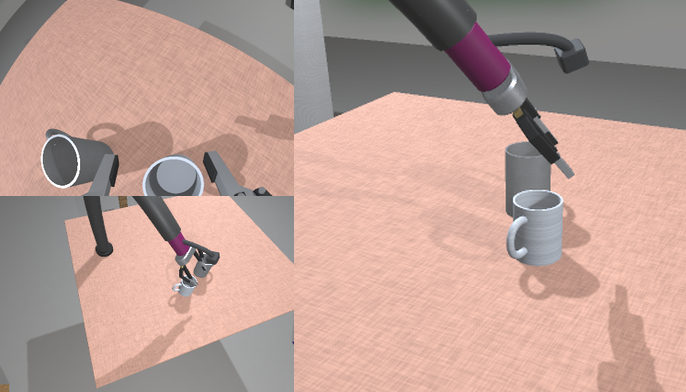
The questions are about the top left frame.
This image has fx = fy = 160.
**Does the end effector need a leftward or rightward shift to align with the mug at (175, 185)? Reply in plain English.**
From what I can see, right.

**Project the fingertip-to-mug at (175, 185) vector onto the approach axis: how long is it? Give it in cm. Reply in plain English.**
Approximately 7.0 cm.

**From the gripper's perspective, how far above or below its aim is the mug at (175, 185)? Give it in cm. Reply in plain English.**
11.5 cm down in the tool frame.

